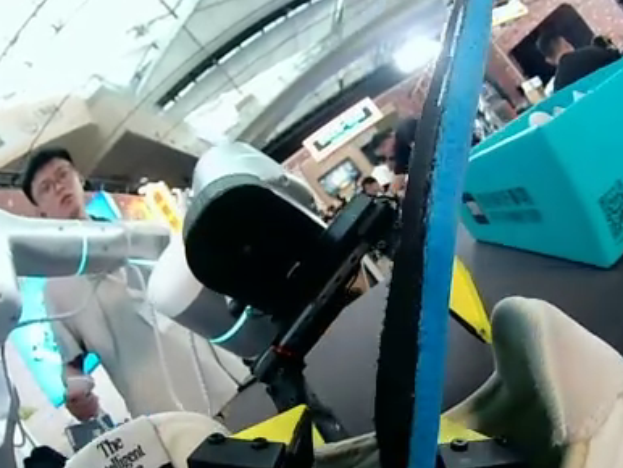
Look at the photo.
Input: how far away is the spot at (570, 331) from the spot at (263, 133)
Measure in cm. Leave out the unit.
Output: 756.6
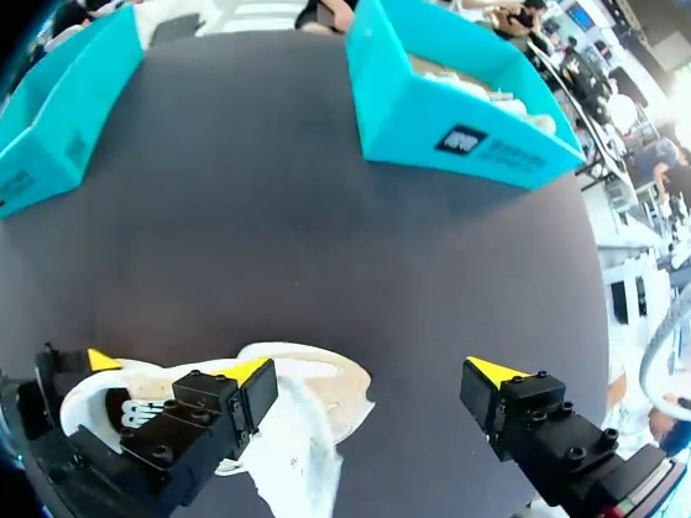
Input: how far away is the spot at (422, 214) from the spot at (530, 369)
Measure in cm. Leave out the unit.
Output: 30.3
